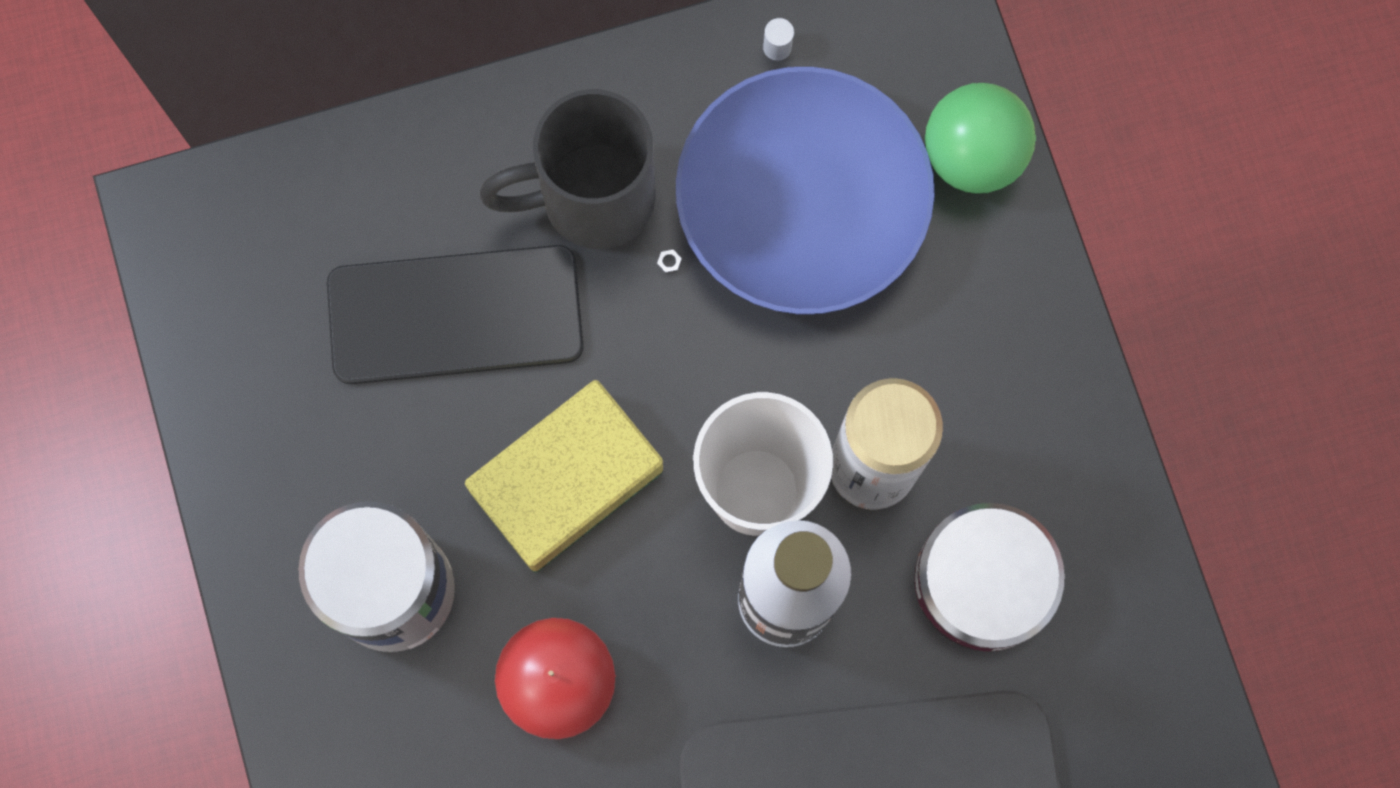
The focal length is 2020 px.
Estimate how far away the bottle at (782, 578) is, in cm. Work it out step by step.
True span ≈ 5.5 cm
Endpoints: (746, 560), (838, 606)
Apparent span = √((838 − 746)² + (606 − 560)²) = 103 px
Distance = focal length × true span / apparent span = 2020 × 5.5 / 103 = 107.9 cm
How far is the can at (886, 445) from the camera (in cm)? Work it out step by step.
True span ≈ 5.0 cm
Endpoints: (845, 418), (922, 469)
Apparent span = √((922 − 845)² + (469 − 418)²) = 92 px
Distance = focal length × true span / apparent span = 2020 × 5.0 / 92 = 109.8 cm
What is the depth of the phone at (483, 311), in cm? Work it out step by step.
True span ≈ 15.3 cm
Endpoints: (329, 326), (579, 302)
Apparent span = √((579 − 329)² + (326 − 302)²) = 251 px
Distance = focal length × true span / apparent span = 2020 × 15.3 / 251 = 123.1 cm
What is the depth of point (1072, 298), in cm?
125.0
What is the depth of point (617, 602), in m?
1.21
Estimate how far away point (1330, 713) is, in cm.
182.5
